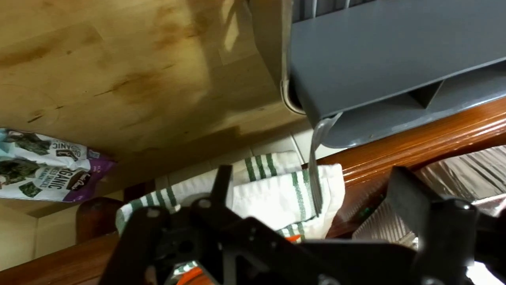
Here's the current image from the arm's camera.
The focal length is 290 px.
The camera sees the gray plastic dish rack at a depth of 199 mm.
